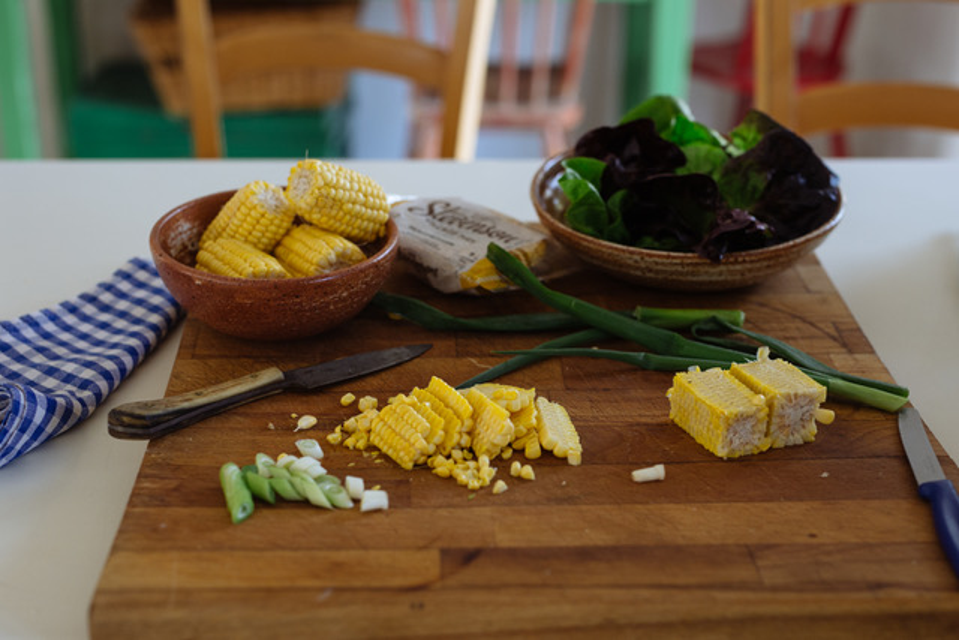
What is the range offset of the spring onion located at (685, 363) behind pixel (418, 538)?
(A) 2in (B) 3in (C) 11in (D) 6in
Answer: D
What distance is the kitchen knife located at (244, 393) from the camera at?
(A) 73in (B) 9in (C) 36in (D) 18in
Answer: C
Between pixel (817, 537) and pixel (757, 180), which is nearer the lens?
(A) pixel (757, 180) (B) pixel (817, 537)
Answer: B
